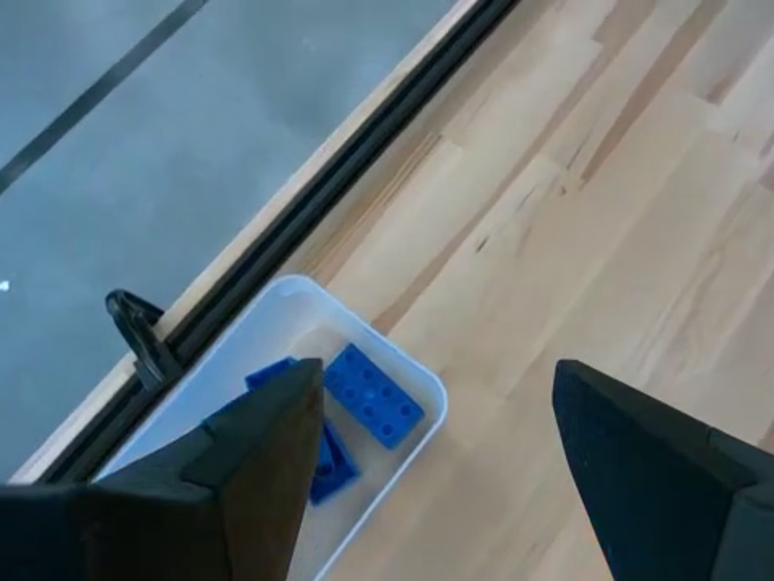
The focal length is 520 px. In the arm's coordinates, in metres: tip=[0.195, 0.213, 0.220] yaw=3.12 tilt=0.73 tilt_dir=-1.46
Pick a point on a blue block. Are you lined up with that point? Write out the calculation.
Blue block: at (373, 397)
Spot straight below the gripper: (463, 462)
Error right in the picture: about -0.055 m
Error up in the picture: about 0.038 m
Picture right, in the arm's axes = (cos(yaw), sin(yaw)) = (cos(3.12), sin(3.12)) = (-1.000, 0.022)
Picture up, in the arm's axes = (-sin(yaw), cos(yaw)) = (-0.022, -1.000)
Move = error right * picture right + error up * picture up = -0.055 * (-1.000, 0.022) + 0.038 * (-0.022, -1.000) = (0.054, -0.039) m
New position = tip + move = (0.195, 0.213) + (0.054, -0.039) = (0.249, 0.174) m
Length of the move = sqrt(0.054^2 + (-0.039)^2) = 0.067 m
Lined up (within 0.02 m)? 0.067 >= 0.02, so no
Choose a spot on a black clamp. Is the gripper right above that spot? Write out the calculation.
Black clamp: at (133, 312)
Spot straight below the gripper: (463, 462)
Error right in the picture: about -0.218 m
Error up in the picture: about 0.096 m
Picture right, in the arm's axes = (cos(yaw), sin(yaw)) = (cos(3.12), sin(3.12)) = (-1.000, 0.022)
Picture up, in the arm's axes = (-sin(yaw), cos(yaw)) = (-0.022, -1.000)
Move = error right * picture right + error up * picture up = -0.218 * (-1.000, 0.022) + 0.096 * (-0.022, -1.000) = (0.216, -0.101) m
New position = tip + move = (0.195, 0.213) + (0.216, -0.101) = (0.411, 0.112) m
Length of the move = sqrt(0.216^2 + (-0.101)^2) = 0.238 m
Lined up (within 0.02 m)? 0.238 >= 0.02, so no
